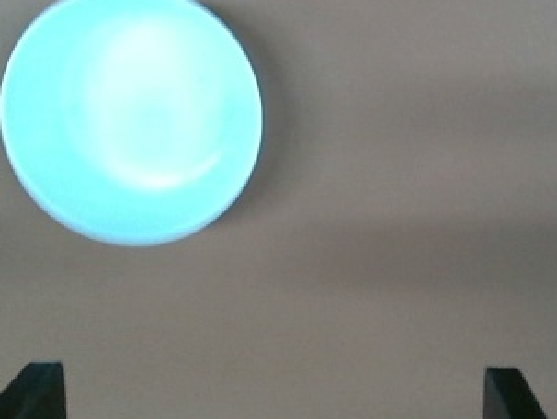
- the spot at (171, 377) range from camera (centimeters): 41
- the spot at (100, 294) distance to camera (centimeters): 40
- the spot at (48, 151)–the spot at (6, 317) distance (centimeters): 10
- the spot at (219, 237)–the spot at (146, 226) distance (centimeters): 5
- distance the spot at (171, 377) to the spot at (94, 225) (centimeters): 11
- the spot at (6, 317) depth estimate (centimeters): 40
